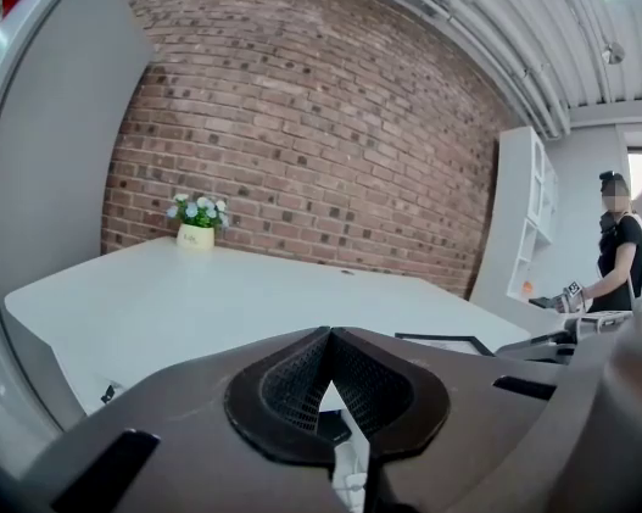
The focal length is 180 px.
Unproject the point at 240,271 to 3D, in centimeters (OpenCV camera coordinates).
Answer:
(-23.3, 4.5, 51.4)

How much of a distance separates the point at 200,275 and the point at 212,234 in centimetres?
24.8

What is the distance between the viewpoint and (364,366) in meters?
0.079

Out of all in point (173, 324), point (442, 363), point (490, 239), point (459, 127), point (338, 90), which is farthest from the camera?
point (490, 239)

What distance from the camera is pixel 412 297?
0.615m

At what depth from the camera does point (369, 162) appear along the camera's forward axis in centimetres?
75.9

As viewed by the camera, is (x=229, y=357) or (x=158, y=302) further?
(x=158, y=302)

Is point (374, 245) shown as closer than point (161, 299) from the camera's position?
No

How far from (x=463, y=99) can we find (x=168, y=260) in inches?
70.03

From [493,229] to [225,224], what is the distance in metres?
1.584

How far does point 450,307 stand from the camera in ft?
1.881

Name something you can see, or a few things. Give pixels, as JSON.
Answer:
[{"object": "person", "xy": [625, 257]}]

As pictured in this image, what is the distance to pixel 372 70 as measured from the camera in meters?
0.627

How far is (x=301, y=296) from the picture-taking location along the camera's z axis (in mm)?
456

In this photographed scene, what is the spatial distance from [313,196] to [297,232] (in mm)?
163

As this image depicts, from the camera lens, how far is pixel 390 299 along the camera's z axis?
56.6cm

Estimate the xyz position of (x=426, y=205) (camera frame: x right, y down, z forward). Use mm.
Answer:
(580, -272, 896)

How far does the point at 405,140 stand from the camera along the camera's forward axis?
0.770 meters
